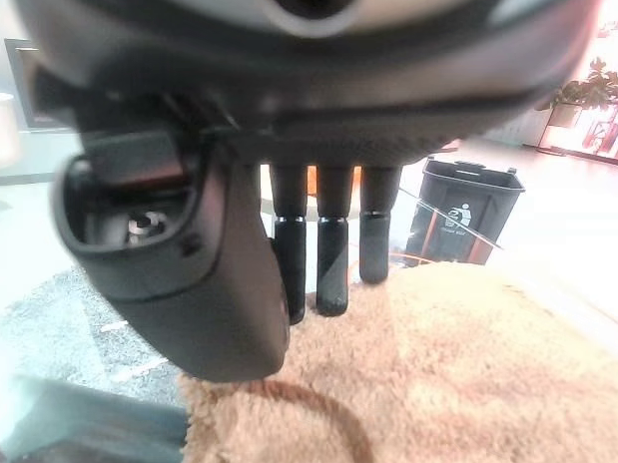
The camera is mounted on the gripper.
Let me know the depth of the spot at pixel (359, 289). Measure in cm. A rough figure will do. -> Approximately 15 cm.
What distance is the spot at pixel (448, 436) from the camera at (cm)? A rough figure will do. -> Approximately 9 cm.
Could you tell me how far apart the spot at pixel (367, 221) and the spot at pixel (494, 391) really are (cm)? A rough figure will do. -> Approximately 8 cm.
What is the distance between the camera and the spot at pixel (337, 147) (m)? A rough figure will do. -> Approximately 0.06 m.
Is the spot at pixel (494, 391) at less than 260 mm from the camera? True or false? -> True.
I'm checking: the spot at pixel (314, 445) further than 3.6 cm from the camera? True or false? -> True.
